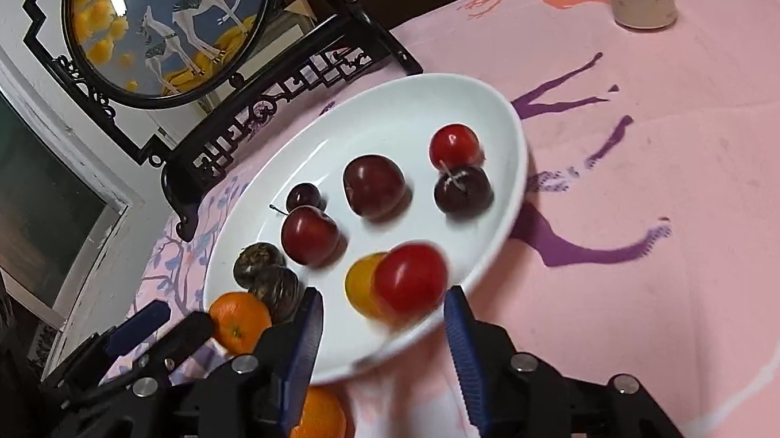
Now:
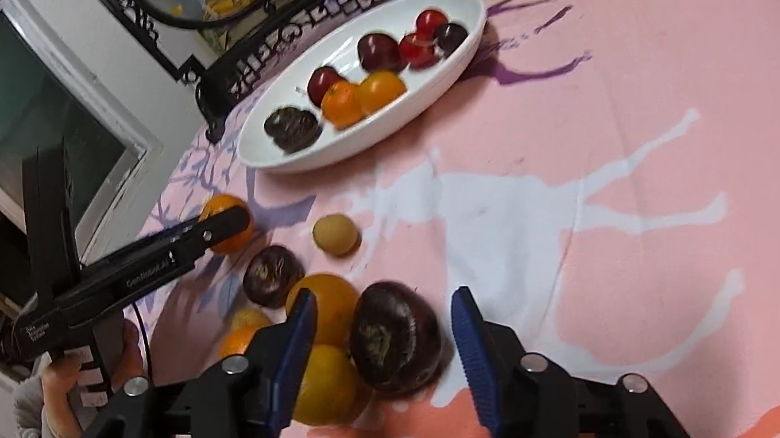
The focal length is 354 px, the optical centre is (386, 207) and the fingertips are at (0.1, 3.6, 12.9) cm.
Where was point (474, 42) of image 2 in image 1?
[514, 198]
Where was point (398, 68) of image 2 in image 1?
[399, 207]
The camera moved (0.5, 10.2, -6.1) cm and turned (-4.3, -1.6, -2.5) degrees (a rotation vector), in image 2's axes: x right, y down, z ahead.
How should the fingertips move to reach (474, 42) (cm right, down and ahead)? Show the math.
Match in image 1: (514, 198)
Lens distortion: too large to triangulate
Depth by eye: about 20.9 cm
Right of the camera: about 5.7 cm
Down from the camera: about -10.8 cm
Offset = (right, down, depth) - fingertips = (5.7, -10.8, 20.9) - (0.1, 3.6, 12.9) = (5.6, -14.4, 8.0) cm
Would the fingertips close on that exact spot? no
